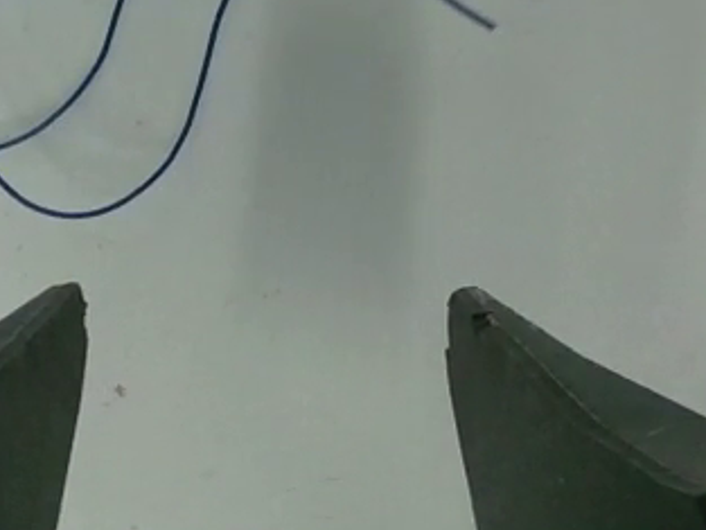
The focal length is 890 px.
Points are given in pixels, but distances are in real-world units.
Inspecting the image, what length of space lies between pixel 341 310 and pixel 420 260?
2.8cm

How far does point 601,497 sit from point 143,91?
215 mm

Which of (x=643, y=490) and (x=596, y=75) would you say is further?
(x=596, y=75)

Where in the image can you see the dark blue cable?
(104, 50)

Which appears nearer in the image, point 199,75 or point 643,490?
point 643,490

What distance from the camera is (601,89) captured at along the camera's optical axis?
25.3cm

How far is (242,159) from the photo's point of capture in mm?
266

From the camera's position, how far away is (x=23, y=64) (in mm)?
268

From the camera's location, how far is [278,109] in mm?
262

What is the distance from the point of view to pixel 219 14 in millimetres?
258

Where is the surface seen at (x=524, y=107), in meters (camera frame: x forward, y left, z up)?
(0.255, -0.049, 0.046)

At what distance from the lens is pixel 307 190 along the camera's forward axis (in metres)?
0.266

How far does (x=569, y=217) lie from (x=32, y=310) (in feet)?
0.573

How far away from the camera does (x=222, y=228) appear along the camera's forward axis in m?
0.271

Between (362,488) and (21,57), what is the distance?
0.567 feet

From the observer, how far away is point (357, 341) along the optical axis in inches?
10.75

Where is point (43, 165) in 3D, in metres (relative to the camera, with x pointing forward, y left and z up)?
(0.273, 0.099, 0.032)
